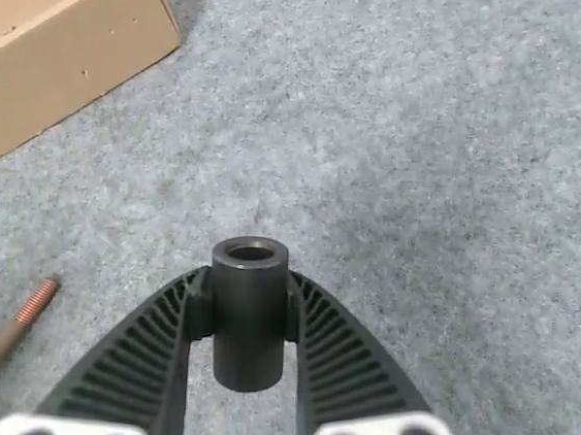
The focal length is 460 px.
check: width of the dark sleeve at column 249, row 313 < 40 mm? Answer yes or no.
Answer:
yes
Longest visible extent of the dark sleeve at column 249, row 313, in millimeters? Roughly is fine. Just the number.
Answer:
42
